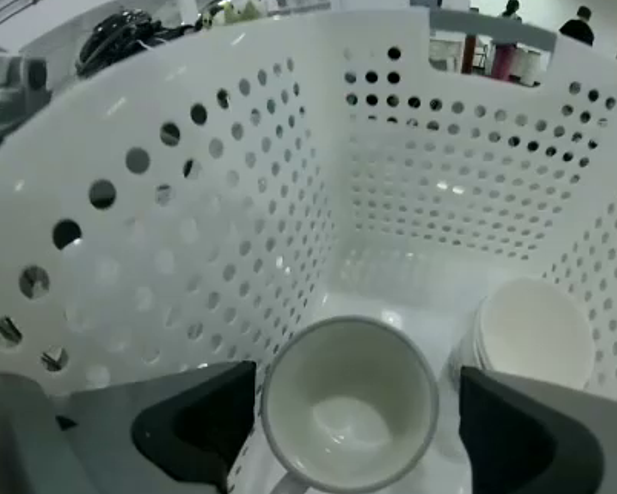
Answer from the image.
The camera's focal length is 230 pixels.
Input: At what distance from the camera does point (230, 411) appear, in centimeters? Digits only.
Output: 6.5
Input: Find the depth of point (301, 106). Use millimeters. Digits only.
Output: 147
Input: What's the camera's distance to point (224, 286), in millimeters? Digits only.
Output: 119
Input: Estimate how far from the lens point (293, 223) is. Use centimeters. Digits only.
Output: 17.0
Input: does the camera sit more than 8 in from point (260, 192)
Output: no
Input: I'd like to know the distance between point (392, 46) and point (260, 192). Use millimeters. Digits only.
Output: 126
